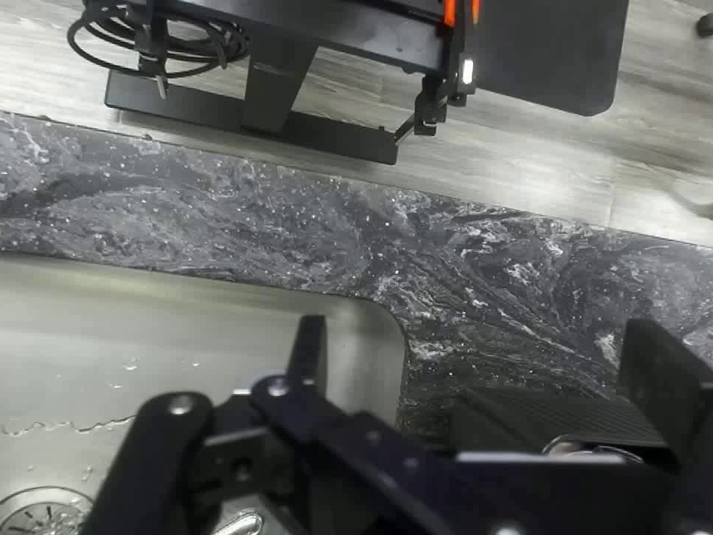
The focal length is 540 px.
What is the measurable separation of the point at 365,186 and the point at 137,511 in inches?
12.98

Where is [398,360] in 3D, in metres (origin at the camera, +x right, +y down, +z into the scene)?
(0.033, 0.074, 0.430)

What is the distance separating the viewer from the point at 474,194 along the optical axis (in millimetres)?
1313

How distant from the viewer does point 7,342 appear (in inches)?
18.76

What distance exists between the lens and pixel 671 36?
1.444m

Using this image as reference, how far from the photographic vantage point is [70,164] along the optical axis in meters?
0.358

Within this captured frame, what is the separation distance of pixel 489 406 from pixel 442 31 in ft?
1.096

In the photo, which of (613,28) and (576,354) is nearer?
(576,354)

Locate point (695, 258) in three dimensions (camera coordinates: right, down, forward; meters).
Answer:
(0.297, -0.008, 0.466)

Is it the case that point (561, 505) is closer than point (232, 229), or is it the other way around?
point (561, 505)

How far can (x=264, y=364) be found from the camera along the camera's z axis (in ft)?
1.704

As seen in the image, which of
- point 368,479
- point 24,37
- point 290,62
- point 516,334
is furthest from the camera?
point 24,37

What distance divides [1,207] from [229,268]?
0.471 ft

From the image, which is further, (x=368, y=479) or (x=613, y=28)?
(x=613, y=28)

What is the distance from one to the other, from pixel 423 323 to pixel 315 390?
293 mm

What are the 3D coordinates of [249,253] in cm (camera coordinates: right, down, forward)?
(-7.4, -1.0, 37.9)

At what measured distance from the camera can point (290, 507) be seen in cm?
11.1

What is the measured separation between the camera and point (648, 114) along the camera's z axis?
1.426 meters

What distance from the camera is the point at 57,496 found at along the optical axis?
1.615ft

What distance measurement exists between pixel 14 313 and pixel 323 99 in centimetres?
88.3

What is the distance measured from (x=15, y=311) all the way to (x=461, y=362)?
37.7 cm

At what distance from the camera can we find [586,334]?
0.441 meters

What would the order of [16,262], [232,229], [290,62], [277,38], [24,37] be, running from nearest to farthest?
1. [232,229]
2. [16,262]
3. [277,38]
4. [290,62]
5. [24,37]
